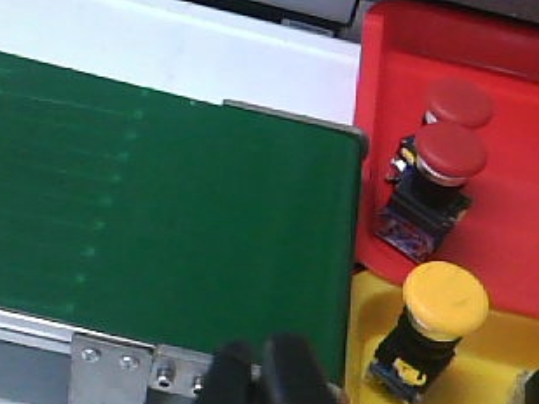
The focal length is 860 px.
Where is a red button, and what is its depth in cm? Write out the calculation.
Location: (457, 101)
Endpoints: (428, 94), (492, 110)
Apparent size = √((492 - 428)² + (110 - 94)²) = 66 px
Physical size ≈ 3.6 cm
Distance from the camera = focal length × physical size / apparent size = 860 × 3.6 / 66 = 46.9 cm
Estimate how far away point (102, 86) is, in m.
0.435
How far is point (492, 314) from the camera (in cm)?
43.3
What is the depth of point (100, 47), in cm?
56.6
